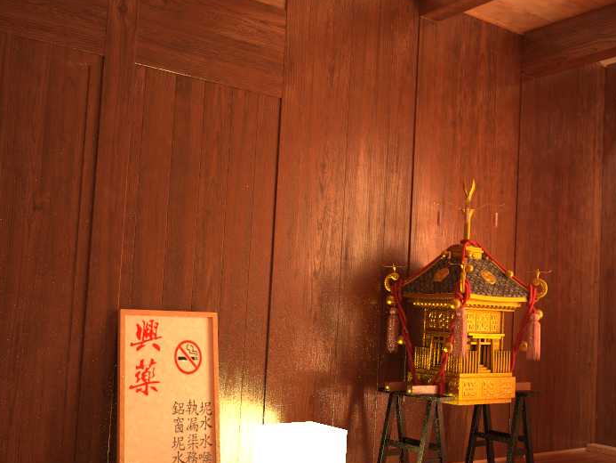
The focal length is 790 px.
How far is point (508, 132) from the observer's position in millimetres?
4547

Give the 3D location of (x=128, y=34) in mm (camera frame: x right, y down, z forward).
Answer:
(-720, -799, 3365)

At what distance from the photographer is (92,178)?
3.26 meters

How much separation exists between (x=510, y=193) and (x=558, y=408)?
137 cm

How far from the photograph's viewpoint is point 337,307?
12.6 feet

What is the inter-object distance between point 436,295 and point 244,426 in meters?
1.06

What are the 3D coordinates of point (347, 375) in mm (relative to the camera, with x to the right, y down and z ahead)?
(191, 705, 3847)

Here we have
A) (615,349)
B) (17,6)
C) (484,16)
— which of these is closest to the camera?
(17,6)

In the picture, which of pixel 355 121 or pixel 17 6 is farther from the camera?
pixel 355 121

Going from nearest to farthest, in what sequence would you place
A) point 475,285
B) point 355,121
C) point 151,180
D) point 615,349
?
point 151,180
point 475,285
point 355,121
point 615,349

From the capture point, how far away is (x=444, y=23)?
432 cm

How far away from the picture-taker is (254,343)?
3594 millimetres

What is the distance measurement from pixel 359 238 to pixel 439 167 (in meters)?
0.67

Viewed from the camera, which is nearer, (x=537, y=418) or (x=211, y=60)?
(x=211, y=60)

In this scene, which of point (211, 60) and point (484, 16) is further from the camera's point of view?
point (484, 16)

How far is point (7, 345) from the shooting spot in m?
3.07

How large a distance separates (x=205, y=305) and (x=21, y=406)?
81cm

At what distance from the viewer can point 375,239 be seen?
13.1 feet

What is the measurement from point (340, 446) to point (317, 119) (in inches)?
60.9

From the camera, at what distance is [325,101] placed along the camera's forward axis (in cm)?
387

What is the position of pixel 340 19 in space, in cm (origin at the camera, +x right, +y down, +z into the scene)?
(16, -105, 394)

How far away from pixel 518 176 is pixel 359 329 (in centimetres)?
144

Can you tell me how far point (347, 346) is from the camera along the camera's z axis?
3.86 m
